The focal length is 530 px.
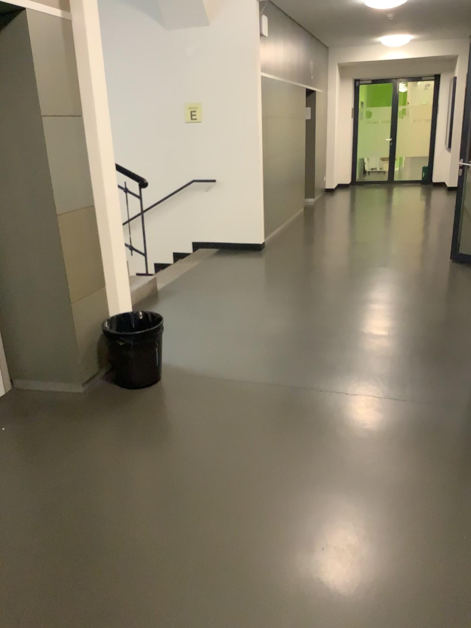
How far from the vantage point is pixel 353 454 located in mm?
2506

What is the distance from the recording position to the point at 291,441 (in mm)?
2635

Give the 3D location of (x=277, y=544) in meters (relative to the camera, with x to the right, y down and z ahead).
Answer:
(0.16, 0.89, 1.98)

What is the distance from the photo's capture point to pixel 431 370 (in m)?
3.32

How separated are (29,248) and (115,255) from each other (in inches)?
21.9

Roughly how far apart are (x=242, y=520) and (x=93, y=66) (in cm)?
252

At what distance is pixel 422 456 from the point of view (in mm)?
2465

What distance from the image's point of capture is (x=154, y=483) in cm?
236

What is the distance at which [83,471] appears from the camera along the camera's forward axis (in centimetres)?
246

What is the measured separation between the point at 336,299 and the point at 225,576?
10.3 ft

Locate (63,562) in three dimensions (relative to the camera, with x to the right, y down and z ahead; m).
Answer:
(-0.63, 0.94, 1.94)

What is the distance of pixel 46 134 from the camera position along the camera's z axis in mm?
2725

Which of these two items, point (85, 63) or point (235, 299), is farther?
point (235, 299)

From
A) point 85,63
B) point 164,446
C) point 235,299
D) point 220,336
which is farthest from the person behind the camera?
point 235,299

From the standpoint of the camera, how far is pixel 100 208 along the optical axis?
3.21m

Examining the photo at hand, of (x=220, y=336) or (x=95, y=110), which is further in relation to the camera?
(x=220, y=336)

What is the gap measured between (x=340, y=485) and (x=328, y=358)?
1350 millimetres

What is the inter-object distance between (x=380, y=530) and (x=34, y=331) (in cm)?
219

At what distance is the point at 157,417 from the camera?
2.91m

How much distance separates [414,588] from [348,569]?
22 cm

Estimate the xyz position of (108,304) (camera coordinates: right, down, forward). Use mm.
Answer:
(-814, -19, 3387)

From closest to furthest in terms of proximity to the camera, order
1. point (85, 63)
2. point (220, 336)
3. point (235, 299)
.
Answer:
point (85, 63) < point (220, 336) < point (235, 299)

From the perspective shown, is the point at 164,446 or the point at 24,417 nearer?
the point at 164,446
